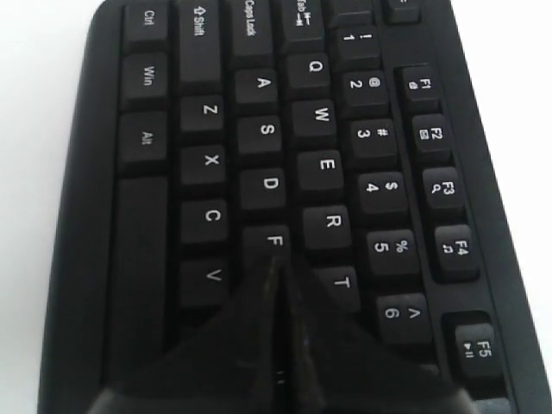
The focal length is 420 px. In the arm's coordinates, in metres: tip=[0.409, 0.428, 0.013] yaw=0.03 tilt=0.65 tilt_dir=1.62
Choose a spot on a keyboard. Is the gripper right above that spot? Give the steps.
Keyboard: pixel (260, 129)
Where the gripper would land: (280, 309)
Offset right in the image ~ -0.007 m
Offset up in the image ~ 0.058 m
Image right, in the arm's axes = (cos(yaw), sin(yaw)) = (cos(0.03), sin(0.03)) = (1.000, 0.030)
Image up, in the arm's axes = (-sin(yaw), cos(yaw)) = (-0.030, 1.000)
Move = offset right * image right + offset up * image up = -0.007 * (1.000, 0.030) + 0.058 * (-0.030, 1.000) = (-0.009, 0.058) m
Goal = tip + move = (0.409, 0.428) + (-0.009, 0.058) = (0.400, 0.486) m
Distance to move = sqrt((-0.009)**2 + 0.058**2) = 0.059 m
Lined up (within 0.02 m)? 0.059 >= 0.02, so no
